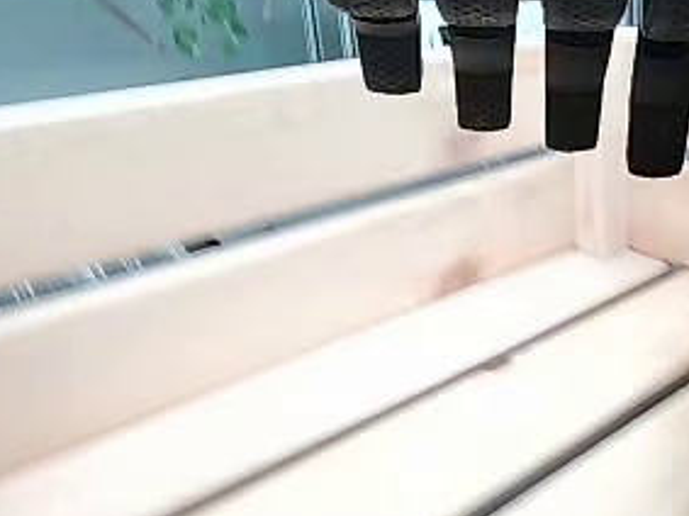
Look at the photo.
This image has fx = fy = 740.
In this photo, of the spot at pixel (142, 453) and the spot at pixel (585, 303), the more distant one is the spot at pixel (585, 303).
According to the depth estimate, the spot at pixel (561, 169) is 41 cm from the camera.
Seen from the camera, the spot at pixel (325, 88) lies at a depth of 34 cm.
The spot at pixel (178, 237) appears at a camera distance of 33 cm.
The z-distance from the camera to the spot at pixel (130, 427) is 33 cm.
